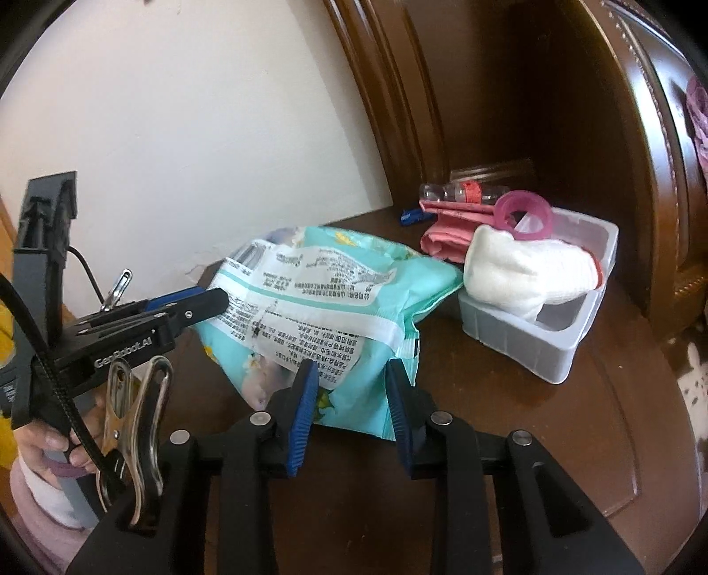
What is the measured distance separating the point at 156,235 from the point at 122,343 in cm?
32.3

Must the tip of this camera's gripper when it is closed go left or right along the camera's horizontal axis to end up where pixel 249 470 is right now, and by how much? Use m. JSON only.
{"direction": "left", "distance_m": 0.027}

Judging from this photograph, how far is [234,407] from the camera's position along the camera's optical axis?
164 millimetres

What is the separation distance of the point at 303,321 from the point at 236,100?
0.826 ft

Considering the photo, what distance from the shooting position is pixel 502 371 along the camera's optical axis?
4.96 inches

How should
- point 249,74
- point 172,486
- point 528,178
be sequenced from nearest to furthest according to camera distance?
point 172,486, point 249,74, point 528,178

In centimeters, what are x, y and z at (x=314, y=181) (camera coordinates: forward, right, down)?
(28.1, -4.4, -12.9)

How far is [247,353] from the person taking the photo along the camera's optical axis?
152 mm

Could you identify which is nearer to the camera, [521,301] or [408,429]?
[408,429]

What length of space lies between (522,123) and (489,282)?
8.75 inches

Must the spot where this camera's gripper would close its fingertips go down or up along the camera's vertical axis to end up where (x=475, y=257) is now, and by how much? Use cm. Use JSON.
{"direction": "up", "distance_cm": 5.6}

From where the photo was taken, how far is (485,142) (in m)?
0.22

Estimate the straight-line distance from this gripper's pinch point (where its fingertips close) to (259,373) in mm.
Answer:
57

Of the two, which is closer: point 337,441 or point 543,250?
point 543,250

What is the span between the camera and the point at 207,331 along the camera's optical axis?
16.9 centimetres

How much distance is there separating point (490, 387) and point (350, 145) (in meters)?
0.25

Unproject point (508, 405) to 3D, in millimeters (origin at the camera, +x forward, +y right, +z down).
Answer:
(112, 76, 54)

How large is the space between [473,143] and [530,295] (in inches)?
7.73

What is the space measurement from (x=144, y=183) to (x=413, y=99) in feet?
1.13

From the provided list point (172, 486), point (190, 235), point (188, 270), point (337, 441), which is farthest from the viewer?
point (188, 270)

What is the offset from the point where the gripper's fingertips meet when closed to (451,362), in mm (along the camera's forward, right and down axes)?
(12, 52, 0)

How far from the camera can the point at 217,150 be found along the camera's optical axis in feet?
0.82

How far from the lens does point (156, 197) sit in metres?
0.28

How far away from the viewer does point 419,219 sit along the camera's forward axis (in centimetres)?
25.2

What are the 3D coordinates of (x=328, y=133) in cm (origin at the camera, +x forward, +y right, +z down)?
(24.4, -2.7, -16.9)

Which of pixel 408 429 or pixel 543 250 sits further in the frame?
pixel 543 250

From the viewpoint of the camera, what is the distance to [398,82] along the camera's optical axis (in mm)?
179
